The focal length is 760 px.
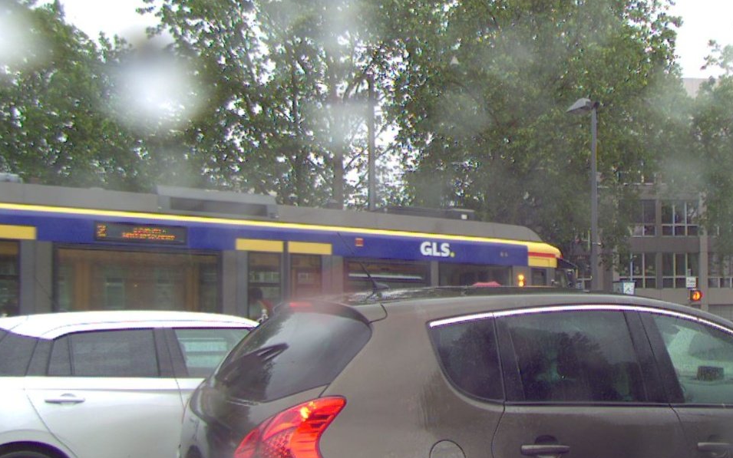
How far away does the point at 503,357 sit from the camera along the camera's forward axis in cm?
299

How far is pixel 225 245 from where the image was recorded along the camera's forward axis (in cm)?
1179

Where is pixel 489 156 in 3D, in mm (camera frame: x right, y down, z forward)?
(5609, -3150, 34081)

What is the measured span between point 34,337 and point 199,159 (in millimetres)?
30732

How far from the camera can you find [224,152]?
1554 inches

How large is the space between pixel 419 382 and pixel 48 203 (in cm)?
939

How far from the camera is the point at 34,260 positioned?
1080 cm

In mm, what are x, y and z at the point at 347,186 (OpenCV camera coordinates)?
(-848, -2058, 39187)

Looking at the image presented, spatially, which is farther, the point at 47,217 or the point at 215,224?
the point at 215,224

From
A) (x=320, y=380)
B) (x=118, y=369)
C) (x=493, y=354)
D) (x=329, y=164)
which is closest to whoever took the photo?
(x=320, y=380)

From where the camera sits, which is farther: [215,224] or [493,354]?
[215,224]

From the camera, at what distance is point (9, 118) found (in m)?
48.7

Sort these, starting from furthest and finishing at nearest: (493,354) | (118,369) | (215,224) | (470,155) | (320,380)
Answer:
(470,155) → (215,224) → (118,369) → (493,354) → (320,380)

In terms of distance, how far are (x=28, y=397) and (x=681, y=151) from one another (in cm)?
4819

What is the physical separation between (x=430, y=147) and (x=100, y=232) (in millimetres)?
36337

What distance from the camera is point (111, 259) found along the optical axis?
36.9 feet

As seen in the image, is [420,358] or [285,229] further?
[285,229]

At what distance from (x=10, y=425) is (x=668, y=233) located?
193 feet

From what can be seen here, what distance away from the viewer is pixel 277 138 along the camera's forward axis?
3295 centimetres

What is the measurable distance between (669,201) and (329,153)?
33.2 meters

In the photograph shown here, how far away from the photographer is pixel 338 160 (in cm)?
3910

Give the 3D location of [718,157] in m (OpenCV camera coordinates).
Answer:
(20.54, -4.05, 42.51)

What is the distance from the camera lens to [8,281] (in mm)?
10595
